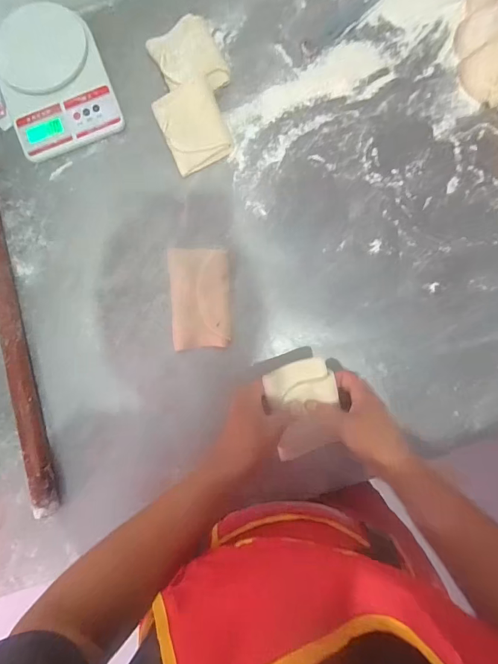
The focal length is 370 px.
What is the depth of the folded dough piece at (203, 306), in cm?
50.5
